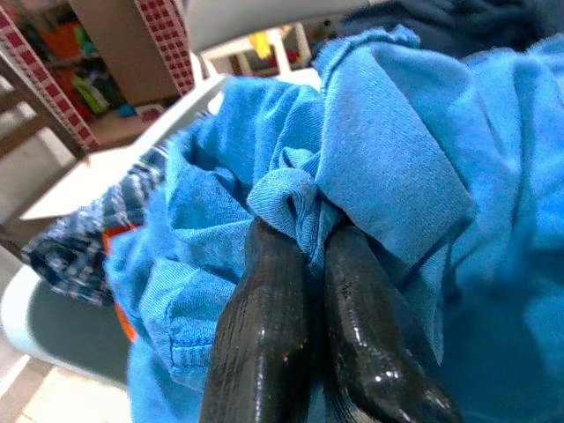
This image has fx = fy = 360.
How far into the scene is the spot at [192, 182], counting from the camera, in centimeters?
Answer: 12.0 cm.
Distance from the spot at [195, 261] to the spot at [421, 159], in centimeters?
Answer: 7.5 cm.
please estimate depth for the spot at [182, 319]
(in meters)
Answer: 0.106 m.
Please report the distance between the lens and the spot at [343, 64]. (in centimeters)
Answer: 9.2 cm.
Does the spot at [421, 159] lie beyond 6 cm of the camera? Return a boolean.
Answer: True
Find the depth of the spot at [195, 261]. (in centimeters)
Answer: 11.6 cm.
